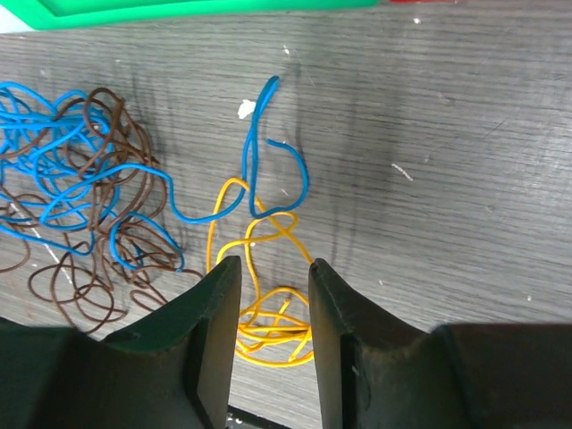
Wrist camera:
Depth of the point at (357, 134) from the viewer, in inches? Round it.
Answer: 6 in
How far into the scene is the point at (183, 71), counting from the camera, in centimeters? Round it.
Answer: 16 cm
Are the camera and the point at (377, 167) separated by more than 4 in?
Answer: Yes
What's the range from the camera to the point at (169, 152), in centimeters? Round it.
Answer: 18 cm
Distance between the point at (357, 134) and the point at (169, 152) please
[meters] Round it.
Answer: 0.09 m
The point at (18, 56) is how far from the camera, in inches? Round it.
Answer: 7 in
